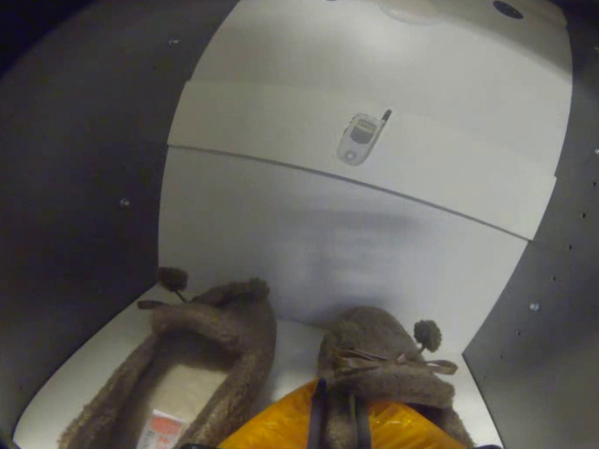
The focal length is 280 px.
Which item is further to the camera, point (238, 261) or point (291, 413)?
point (238, 261)

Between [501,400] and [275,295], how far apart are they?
231 mm

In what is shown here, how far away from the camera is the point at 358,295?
24.1 centimetres

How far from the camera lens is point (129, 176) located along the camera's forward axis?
0.199 m

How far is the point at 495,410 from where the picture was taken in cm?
14.0

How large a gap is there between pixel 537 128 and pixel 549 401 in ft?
0.844

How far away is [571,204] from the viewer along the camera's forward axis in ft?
0.489

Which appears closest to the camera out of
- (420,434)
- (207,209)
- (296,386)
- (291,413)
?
(420,434)

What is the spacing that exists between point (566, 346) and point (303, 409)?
0.176 meters

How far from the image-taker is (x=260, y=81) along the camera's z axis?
21.2 centimetres

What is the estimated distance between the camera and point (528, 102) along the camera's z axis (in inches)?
6.74

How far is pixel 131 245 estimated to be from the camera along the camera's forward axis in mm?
223

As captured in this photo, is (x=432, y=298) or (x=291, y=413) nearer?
(x=291, y=413)

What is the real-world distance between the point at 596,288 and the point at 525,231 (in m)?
0.102

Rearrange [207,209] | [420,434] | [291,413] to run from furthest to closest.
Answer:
[207,209]
[291,413]
[420,434]

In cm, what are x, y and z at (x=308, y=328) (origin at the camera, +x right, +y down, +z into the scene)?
(0.6, 11.2, 25.1)

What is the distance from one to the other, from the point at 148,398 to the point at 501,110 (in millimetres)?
349

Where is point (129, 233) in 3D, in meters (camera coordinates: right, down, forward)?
(-0.150, 0.002, 0.218)

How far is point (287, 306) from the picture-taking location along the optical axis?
258mm

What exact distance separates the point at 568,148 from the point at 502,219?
110 millimetres

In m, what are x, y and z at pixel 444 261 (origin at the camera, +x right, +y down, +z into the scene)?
(0.123, 0.033, 0.218)

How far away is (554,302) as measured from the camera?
0.138 m

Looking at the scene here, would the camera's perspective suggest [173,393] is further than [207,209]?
No
